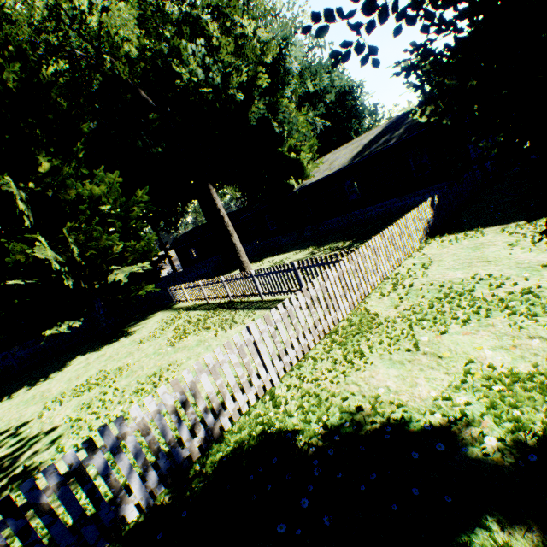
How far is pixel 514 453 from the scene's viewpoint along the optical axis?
8.54ft

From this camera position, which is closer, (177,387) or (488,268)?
(177,387)

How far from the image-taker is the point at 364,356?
4949 millimetres

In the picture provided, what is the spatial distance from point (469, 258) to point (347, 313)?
3723 mm

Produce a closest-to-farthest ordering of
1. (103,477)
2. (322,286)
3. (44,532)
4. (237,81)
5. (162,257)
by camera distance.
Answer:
(103,477) < (44,532) < (322,286) < (237,81) < (162,257)

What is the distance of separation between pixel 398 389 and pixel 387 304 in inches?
117

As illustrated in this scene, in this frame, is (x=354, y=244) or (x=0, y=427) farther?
(x=354, y=244)

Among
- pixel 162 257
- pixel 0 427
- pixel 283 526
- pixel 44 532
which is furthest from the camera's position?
pixel 162 257

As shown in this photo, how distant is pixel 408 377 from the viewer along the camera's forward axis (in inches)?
160

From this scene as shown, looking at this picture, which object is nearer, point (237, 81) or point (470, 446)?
point (470, 446)

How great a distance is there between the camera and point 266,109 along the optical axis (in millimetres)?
20938

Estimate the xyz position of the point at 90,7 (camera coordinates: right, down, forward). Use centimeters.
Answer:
(-987, -1433, 1472)

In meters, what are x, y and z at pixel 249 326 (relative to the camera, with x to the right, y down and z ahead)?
(-0.42, 0.94, 4.89)

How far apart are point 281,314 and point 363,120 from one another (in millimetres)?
36433

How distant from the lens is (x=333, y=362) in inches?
200

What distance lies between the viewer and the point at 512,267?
5957 mm

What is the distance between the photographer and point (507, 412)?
297 cm

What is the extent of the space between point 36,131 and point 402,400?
19354 mm

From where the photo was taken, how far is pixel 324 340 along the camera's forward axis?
6.00 metres

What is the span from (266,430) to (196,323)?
27.0 ft

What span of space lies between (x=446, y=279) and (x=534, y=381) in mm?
3849

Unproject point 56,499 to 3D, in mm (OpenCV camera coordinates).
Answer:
(-3565, 3720, 4500)

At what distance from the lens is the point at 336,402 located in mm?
4047
